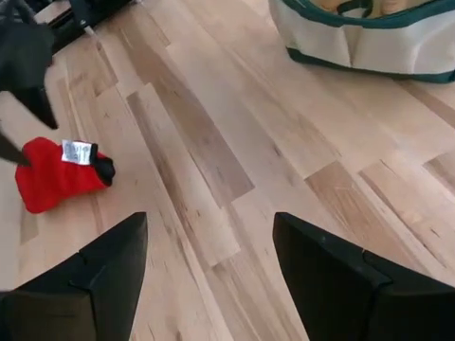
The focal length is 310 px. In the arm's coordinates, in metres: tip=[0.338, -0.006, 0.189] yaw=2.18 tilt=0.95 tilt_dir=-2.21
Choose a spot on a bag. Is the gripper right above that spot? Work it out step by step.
Bag: pixel (420, 44)
Going straight down, the gripper lands at: (294, 295)
Gap right in the image ~ 0.140 m
Gap up in the image ~ 0.176 m
Image right, in the arm's axes = (cos(yaw), sin(yaw)) = (cos(2.18), sin(2.18)) = (-0.572, 0.820)
Image up, in the arm's axes = (-sin(yaw), cos(yaw)) = (-0.820, -0.572)
Move = gap right * image right + gap up * image up = 0.140 * (-0.572, 0.820) + 0.176 * (-0.820, -0.572) = (-0.224, 0.014) m
New position = tip + move = (0.338, -0.006) + (-0.224, 0.014) = (0.114, 0.008) m
Length of the move = sqrt((-0.224)**2 + 0.014**2) = 0.224 m
Lined up (within 0.02 m)? 0.224 >= 0.02, so no
